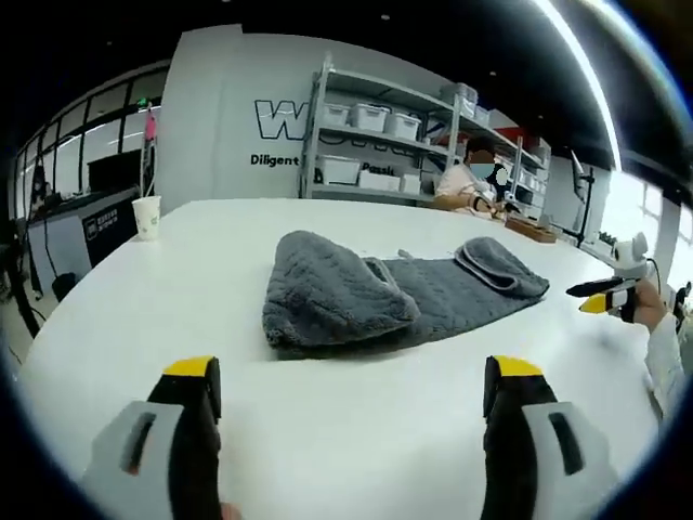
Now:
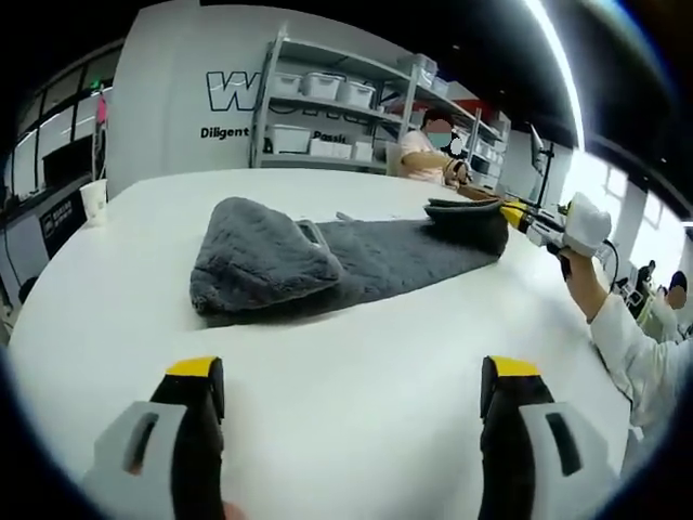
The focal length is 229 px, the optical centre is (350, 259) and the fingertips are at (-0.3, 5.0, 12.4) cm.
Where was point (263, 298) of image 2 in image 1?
[341, 335]
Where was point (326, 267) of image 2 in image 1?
[404, 308]
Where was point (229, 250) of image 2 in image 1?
[306, 287]
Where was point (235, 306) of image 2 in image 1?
[312, 341]
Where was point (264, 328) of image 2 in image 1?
[337, 364]
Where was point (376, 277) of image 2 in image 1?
[443, 317]
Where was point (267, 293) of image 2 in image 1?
[347, 331]
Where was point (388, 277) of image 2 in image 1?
[453, 317]
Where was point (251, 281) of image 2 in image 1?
[332, 319]
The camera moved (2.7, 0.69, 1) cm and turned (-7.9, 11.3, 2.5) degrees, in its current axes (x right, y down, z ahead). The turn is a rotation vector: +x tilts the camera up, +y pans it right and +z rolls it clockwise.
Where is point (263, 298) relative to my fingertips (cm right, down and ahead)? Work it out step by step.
Same point in image 1: (341, 335)
Lens distortion: too large to triangulate
Depth ≈ 16.5 cm
Right of the camera ≈ -6.7 cm
Down from the camera ≈ 3.0 cm
From the fingertips = (right, down, depth) − fingertips = (-6.7, 3.0, 16.5) − (-0.3, 5.0, 12.4) = (-6.4, -2.0, 4.1) cm
If I closed now, would that point be between the fingertips? no
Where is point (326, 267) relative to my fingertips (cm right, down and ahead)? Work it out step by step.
Same point in image 1: (404, 308)
Lens distortion: small
With the camera's turn undone = (404, 308) rotated by (7.9, -11.3, -2.5) degrees = (359, 273)
Disparity in x = 359 − 326 = 33 px
Pixels from centre = 359 − 350 = 9 px
Depth = (focal length × move right − pixels from centre × move ahead) ÷ disparity = (229 × 2.7 − 9 × 1) ÷ 33 = (618.3 − 9) ÷ 33 = 609.3 ÷ 33 = 18.5 cm
Right of the camera = (x − centre x) × depth ÷ focal length = (326 − 350) × 18.5 ÷ 229 = -1.9 cm
Down from the camera = (y − centre y) × depth ÷ focal length = (267 − 259) × 18.5 ÷ 229 = 0.6 cm
From the fingertips = (right, down, depth) − fingertips = (-1.9, 0.6, 18.5) − (-0.3, 5.0, 12.4) = (-1.6, -4.4, 6.1) cm
If I closed now, would that point be between the fingertips? no
